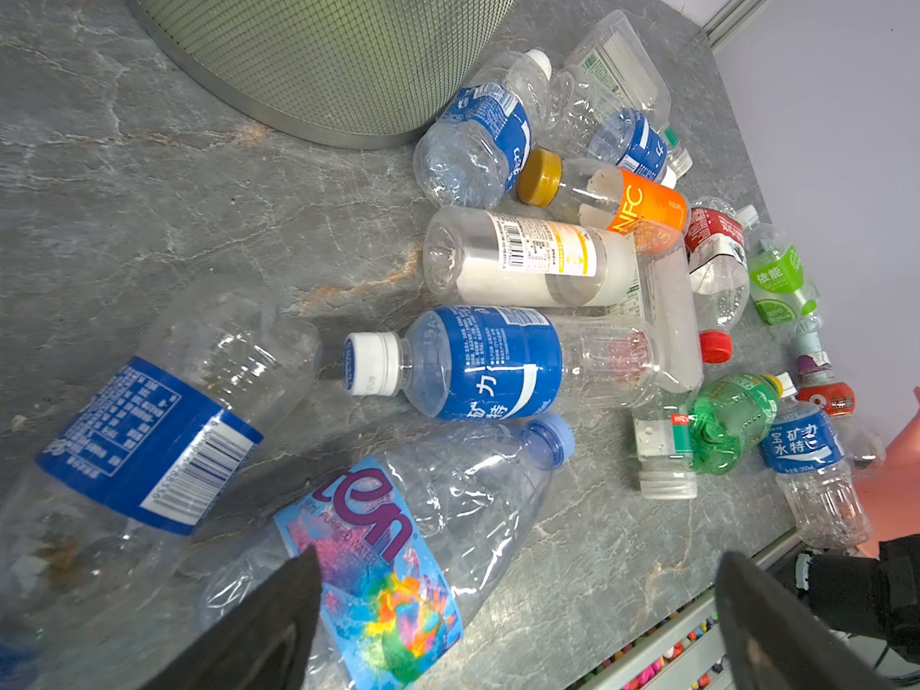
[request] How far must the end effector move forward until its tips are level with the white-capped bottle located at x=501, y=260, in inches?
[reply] 7 inches.
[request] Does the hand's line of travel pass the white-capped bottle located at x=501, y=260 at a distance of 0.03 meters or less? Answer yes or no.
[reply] Yes.
